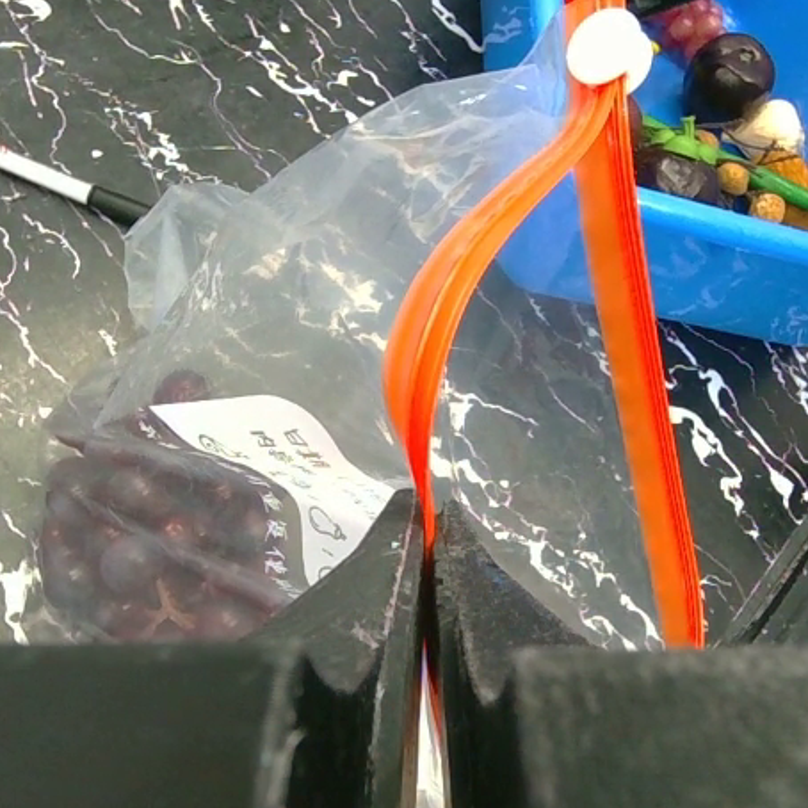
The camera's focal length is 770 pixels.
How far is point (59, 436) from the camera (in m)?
0.335
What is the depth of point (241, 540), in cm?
34.2
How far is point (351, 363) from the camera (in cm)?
40.0
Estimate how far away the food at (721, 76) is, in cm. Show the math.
Real size ≈ 5.7 cm
Edges: (697, 52), (752, 107)
Size in the image = √((752 - 697)² + (107 - 52)²) = 78 px
Depth = focal length × real size / size in the image = 770 × 5.7 / 78 = 56.3 cm
